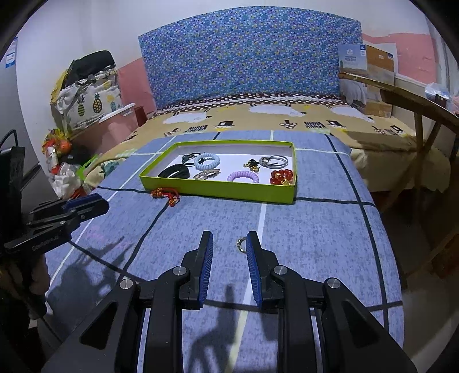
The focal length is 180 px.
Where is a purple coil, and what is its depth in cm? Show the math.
Pixel: (239, 174)
Opposite edges: (229, 175), (258, 177)
Span in pixels = √((258 − 229)² + (177 − 175)²) = 29 px
Real span ≈ 5.0 cm
Distance = focal length × real span / span in pixels = 180 × 5.0 / 29 = 31.0 cm
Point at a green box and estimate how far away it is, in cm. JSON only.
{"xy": [260, 192], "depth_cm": 24.7}
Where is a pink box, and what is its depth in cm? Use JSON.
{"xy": [114, 127], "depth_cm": 93.7}
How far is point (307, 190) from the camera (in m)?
0.262
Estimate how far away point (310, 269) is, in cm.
16.4
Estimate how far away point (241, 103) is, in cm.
113.3
